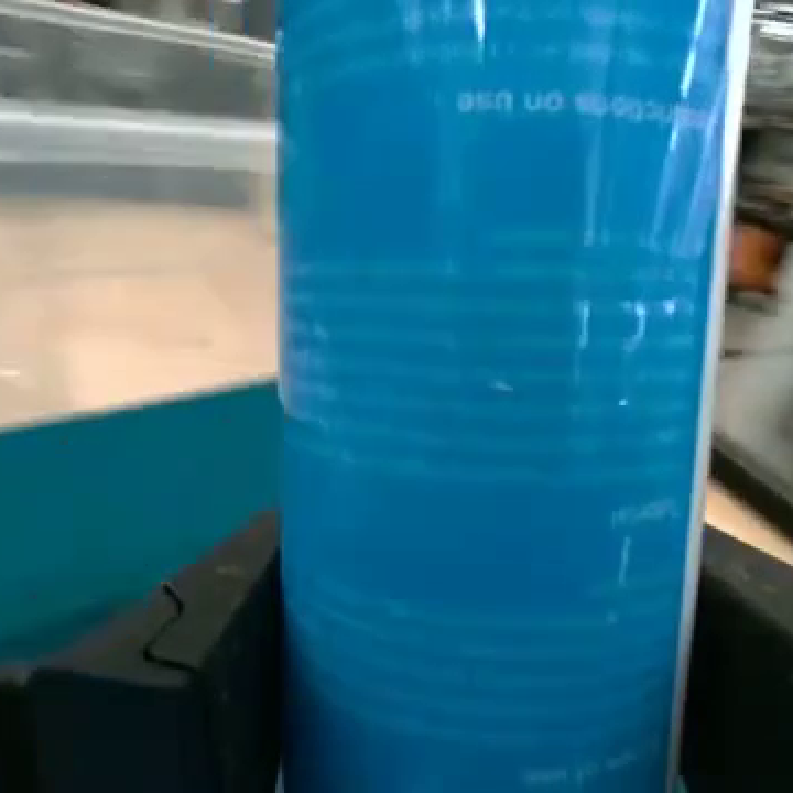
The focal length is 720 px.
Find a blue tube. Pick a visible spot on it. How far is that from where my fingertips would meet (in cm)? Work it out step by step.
Where the fingertips would meet: at (465, 523), depth ≈ 10.9 cm
Blue tube: at (509, 128), depth ≈ 5.9 cm
Ahead = object depth - fingertip depth = 5.9 - 10.9 = -5.0 cm
Right of the fingertips ≈ -0.1 cm
Down from the fingertips ≈ -4.1 cm
Distance = sqrt(ahead^2 + right^2 + down^2) = sqrt((-5.0)^2 + (-0.1)^2 + (-4.1)^2) = 6.5 cm
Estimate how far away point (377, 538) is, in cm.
6.6
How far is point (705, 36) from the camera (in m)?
0.061
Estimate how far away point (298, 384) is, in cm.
7.2
